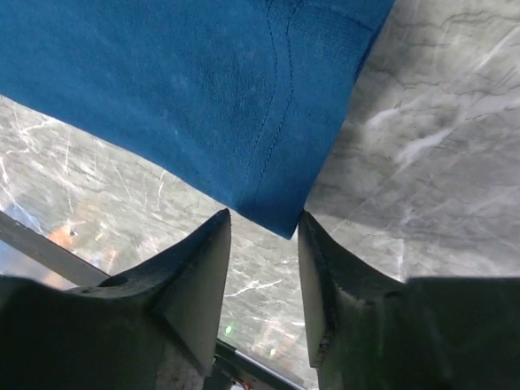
Please estimate the fingertips' distance from the blue cloth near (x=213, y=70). I need it in millimeters. Roughly is fine. 64 millimetres
